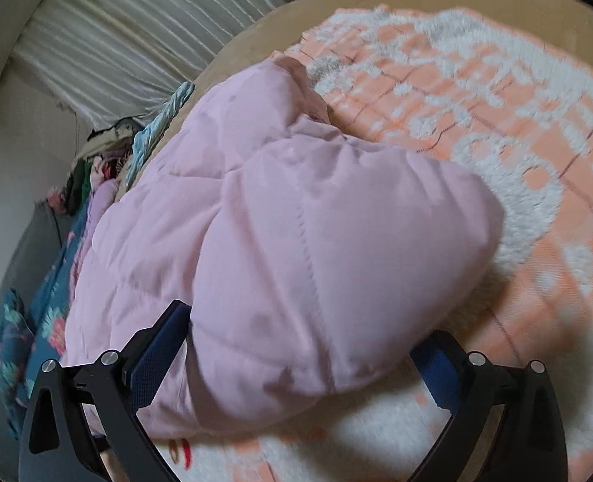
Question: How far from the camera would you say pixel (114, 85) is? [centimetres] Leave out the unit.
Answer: 162.1

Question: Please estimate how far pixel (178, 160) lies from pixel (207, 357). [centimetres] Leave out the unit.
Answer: 12.9

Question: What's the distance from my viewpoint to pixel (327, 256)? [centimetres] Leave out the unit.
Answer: 6.3

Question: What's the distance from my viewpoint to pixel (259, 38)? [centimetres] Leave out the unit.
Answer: 63.3

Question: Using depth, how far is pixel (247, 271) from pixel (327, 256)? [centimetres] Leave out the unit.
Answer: 2.7

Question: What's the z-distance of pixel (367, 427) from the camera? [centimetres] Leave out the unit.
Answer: 10.0

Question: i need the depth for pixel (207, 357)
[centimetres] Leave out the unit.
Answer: 8.2

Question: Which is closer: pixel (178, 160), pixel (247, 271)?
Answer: pixel (247, 271)

